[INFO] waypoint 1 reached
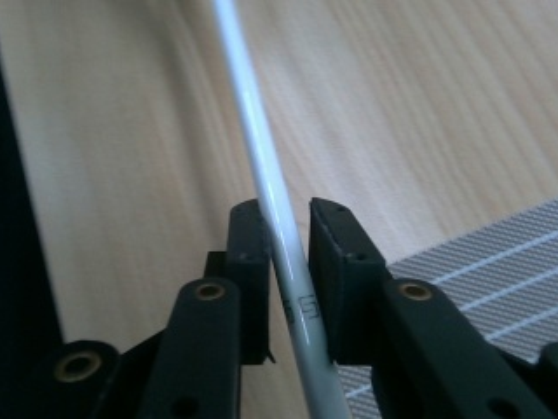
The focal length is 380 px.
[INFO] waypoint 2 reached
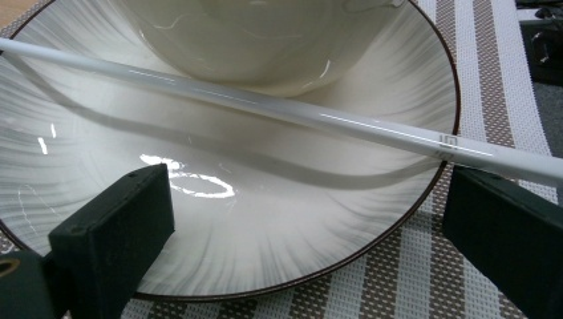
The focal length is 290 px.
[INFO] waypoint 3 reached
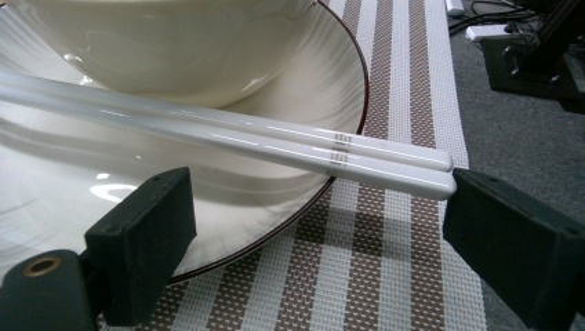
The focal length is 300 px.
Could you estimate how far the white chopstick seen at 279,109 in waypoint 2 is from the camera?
9.6 centimeters.
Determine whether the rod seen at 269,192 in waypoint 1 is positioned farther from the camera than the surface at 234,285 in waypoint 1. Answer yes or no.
Yes.
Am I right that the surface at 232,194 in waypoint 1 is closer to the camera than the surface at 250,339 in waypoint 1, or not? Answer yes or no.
No.
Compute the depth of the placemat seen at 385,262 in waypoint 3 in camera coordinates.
11.2 centimeters.
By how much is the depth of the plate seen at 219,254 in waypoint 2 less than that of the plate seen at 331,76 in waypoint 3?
4.9 centimeters.
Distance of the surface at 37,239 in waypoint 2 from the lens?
8.0 centimeters.
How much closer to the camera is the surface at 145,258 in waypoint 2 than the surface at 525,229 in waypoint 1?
8.5 centimeters.
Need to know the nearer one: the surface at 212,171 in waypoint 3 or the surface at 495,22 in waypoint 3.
The surface at 212,171 in waypoint 3.
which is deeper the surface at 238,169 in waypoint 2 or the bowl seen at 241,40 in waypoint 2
The surface at 238,169 in waypoint 2.
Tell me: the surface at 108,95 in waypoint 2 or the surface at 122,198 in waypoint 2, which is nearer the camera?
The surface at 122,198 in waypoint 2.
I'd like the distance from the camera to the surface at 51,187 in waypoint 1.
15.7 centimeters.
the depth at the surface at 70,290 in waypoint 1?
14.6 centimeters.
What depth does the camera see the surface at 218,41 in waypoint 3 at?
8.9 centimeters.
